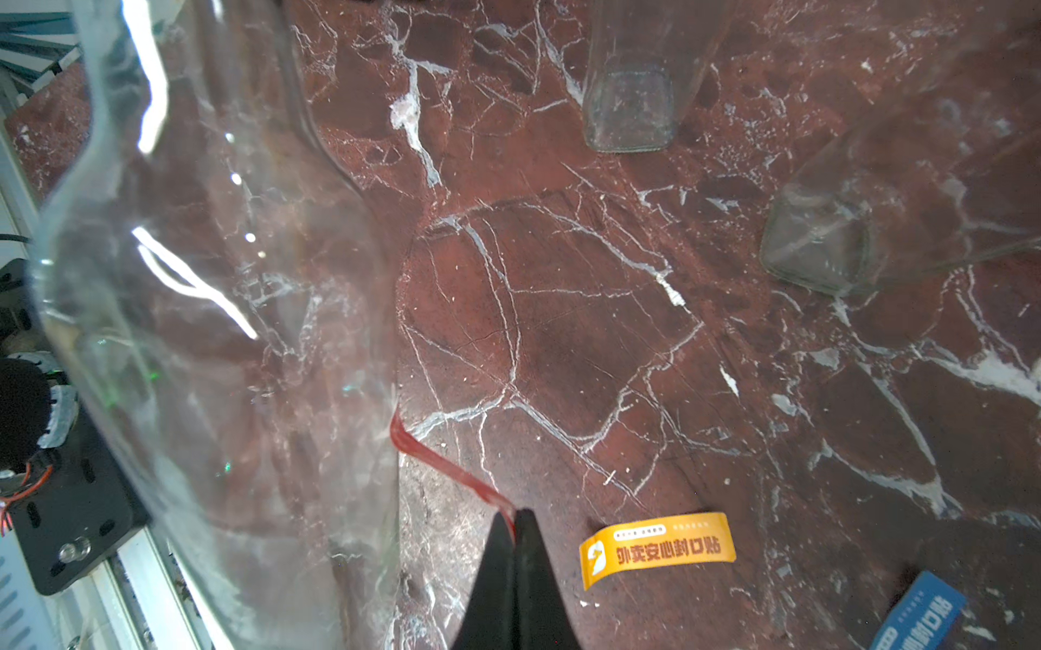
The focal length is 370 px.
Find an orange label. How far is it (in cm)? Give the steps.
Position in the image: (656, 548)
Edges: (580, 561), (730, 532)
Apparent span = √((730 - 580)² + (561 - 532)²) = 153 px
Actual span ≈ 7.5 cm
Distance = focal length · actual span / apparent span = 370 · 7.5 / 153 = 18.1 cm
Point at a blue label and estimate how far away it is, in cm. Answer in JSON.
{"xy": [918, 616], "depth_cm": 16.8}
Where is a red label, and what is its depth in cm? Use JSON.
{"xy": [445, 465], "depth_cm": 20.6}
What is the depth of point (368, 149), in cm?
24.3
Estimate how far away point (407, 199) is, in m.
0.23
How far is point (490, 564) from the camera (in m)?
0.07
